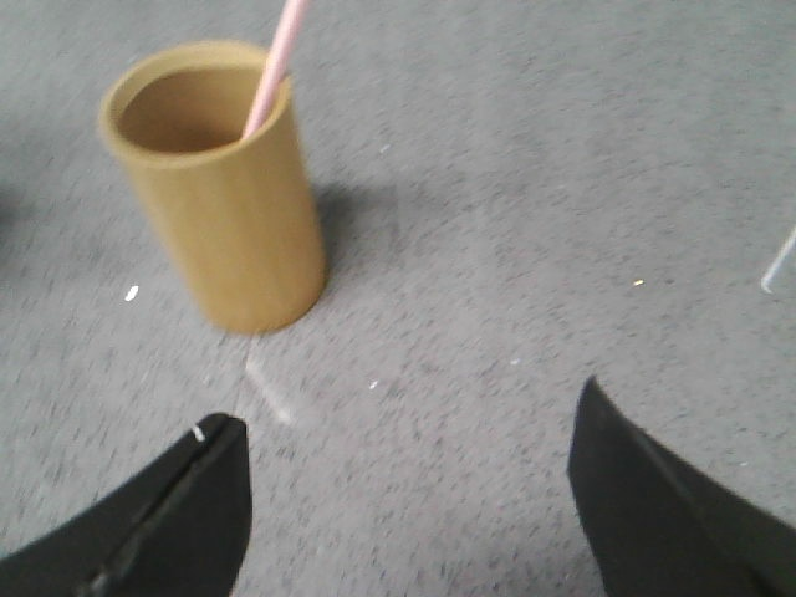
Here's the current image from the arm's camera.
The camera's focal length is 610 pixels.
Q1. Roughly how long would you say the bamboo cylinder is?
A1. About 149 mm.

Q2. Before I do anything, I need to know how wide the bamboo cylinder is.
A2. About 76 mm.

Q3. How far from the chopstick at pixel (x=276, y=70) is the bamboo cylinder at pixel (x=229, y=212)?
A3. About 64 mm.

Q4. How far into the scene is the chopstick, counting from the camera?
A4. About 263 mm.

